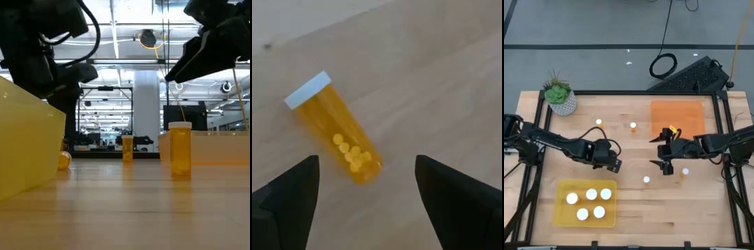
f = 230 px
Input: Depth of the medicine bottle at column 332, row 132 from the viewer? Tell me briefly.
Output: 13.0 cm or so.
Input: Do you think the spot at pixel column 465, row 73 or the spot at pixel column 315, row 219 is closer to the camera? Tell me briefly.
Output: The spot at pixel column 315, row 219 is the nearer one.
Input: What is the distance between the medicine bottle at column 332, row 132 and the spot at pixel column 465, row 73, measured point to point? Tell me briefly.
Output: Somewhere around 10.8 cm.
